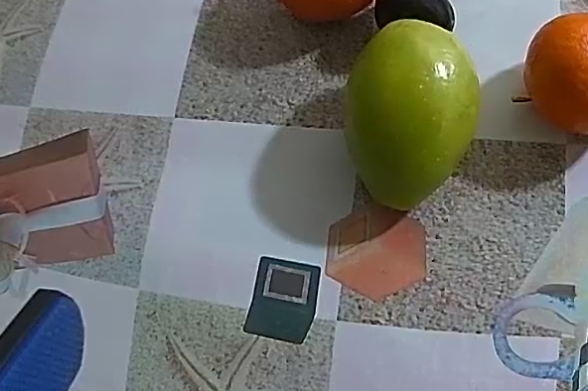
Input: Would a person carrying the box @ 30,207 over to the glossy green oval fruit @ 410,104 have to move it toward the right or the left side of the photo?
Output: right
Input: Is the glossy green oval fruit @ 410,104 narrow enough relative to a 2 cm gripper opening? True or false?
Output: false
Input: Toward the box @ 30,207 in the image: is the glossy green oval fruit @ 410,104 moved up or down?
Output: down
